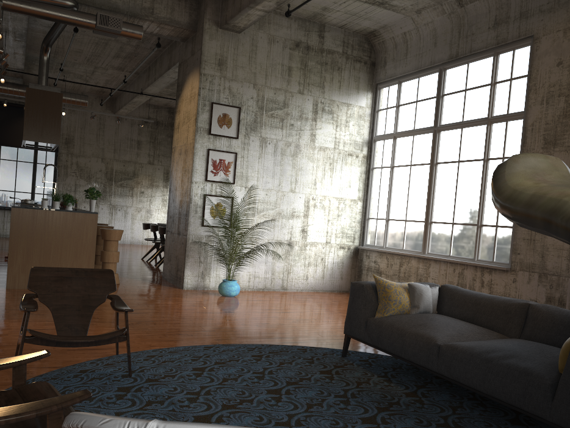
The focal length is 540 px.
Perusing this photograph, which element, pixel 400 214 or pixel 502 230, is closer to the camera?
pixel 502 230

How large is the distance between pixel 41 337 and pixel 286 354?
97.5 inches

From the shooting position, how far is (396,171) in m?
10.5

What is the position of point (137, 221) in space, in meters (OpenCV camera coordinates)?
(-5.50, 0.28, 20.23)

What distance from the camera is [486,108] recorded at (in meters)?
8.64

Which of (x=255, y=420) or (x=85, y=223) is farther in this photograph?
(x=85, y=223)

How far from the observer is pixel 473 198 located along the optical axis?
342 inches

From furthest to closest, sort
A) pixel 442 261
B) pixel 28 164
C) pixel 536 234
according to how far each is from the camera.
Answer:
pixel 28 164
pixel 442 261
pixel 536 234

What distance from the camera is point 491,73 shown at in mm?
8615

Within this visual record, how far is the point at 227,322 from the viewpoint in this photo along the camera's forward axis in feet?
22.9

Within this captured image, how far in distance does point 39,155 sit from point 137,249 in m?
4.82

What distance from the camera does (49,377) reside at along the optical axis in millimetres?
4211

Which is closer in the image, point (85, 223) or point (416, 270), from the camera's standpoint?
point (85, 223)

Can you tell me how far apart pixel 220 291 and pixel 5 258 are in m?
5.84

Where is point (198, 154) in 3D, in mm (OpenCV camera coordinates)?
(-1545, -1048, 9673)

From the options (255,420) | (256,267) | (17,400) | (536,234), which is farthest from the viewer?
(256,267)

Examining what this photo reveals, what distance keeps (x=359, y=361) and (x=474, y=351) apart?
165 cm

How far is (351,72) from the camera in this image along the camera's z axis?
36.3 ft

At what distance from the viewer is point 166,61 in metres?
13.2

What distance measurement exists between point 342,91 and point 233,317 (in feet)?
18.5

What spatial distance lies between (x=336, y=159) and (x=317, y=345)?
5544mm

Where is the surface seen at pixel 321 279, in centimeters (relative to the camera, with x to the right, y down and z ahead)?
(75, 132, 1090)

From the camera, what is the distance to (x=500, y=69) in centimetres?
846
